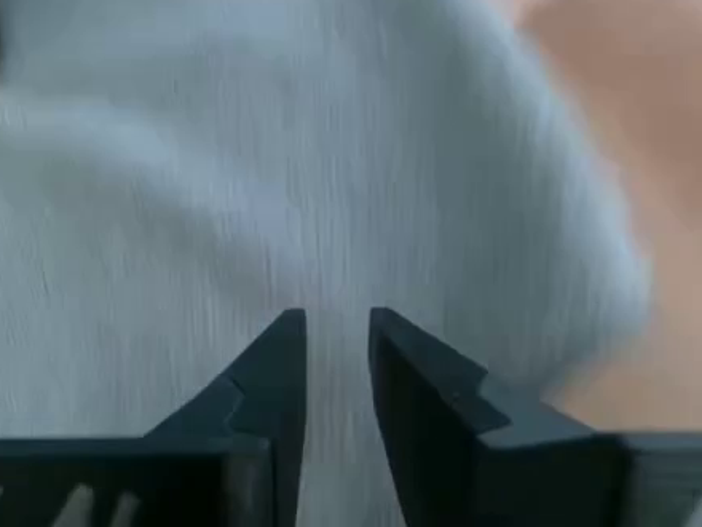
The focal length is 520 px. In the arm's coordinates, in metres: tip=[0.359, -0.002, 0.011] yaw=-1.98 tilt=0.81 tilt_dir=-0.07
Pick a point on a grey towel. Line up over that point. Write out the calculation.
Grey towel: at (264, 134)
Where the gripper would land: (360, 345)
Error right in the image ≈ -0.025 m
Error up in the image ≈ 0.063 m
Image right, in the arm's axes = (cos(yaw), sin(yaw)) = (cos(-1.98), sin(-1.98)) = (-0.398, -0.917)
Image up, in the arm's axes = (-sin(yaw), cos(yaw)) = (0.917, -0.398)
Move = error right × image right + error up × image up = -0.025 × (-0.398, -0.917) + 0.063 × (0.917, -0.398) = (0.068, -0.002) m
Target = tip + move = (0.359, -0.002) + (0.068, -0.002) = (0.427, -0.004) m
Length of the move = √(0.068² + (-0.002)²) = 0.068 m
Lined up before moving (within 0.02 m)? 0.068 ≥ 0.02, so no
